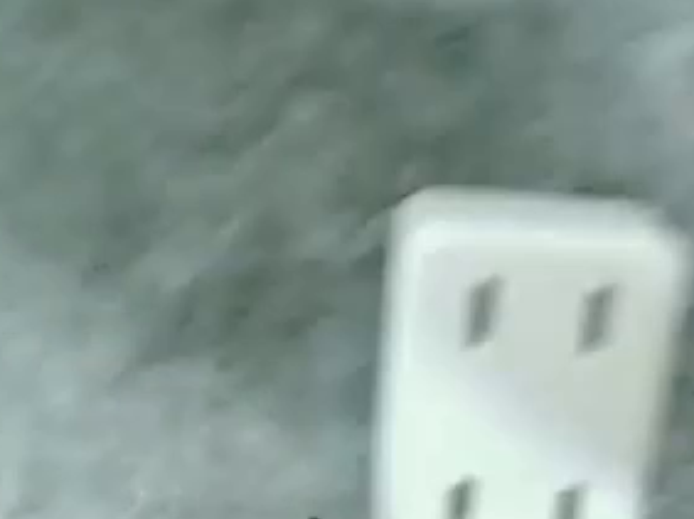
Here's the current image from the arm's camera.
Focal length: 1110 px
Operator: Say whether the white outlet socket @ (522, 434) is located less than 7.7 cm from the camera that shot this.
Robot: No
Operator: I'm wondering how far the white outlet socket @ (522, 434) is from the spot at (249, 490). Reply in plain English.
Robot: My estimate is 4 cm.
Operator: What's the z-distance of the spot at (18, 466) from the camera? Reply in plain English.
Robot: 15 cm or so.
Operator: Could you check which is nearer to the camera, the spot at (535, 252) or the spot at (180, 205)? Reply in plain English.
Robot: The closer one is the spot at (535, 252).
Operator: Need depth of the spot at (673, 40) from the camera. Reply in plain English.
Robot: Close to 13 cm.
